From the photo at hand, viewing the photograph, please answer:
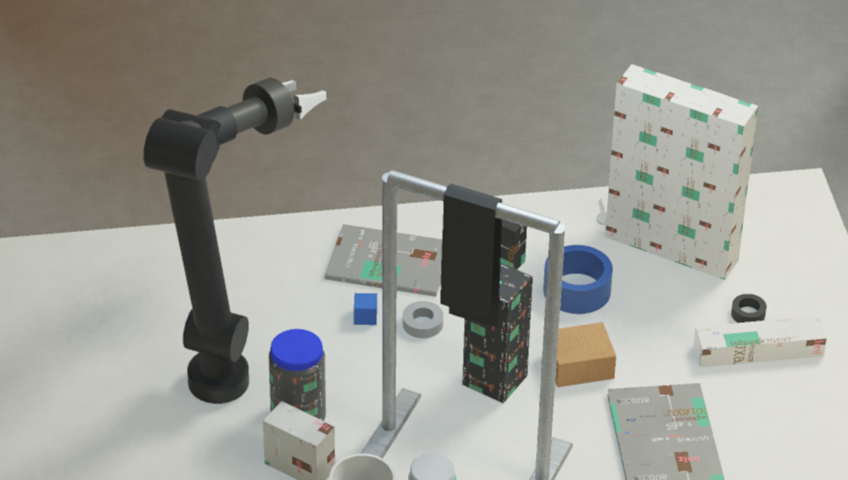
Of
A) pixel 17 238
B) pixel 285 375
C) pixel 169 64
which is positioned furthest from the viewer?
pixel 169 64

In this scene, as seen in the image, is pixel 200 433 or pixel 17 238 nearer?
pixel 200 433

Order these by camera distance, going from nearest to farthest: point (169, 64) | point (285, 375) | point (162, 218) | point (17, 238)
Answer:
1. point (285, 375)
2. point (17, 238)
3. point (162, 218)
4. point (169, 64)

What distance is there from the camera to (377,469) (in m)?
3.596

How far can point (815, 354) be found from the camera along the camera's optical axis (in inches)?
151.54

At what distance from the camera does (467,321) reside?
3711mm

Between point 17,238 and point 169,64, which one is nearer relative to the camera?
point 17,238

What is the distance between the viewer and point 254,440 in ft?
12.186

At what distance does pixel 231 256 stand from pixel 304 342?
38.1cm

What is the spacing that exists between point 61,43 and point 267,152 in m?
0.556

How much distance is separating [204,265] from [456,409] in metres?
0.450

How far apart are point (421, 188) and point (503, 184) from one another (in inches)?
66.89

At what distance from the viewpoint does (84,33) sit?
541.9 cm

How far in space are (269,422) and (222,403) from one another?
162mm

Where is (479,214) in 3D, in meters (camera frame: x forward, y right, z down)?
(3.368, 0.071, -0.033)

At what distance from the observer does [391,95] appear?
527.9cm

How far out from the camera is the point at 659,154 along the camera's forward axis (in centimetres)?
388.5

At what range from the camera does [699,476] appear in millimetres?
3658

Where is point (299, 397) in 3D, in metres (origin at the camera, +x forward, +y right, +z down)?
(3.669, -0.174, 0.220)

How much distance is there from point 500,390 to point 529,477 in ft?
0.502

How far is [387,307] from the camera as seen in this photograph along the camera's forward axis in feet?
11.659

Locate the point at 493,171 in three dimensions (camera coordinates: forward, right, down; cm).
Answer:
(510.8, 13.5, -13.3)
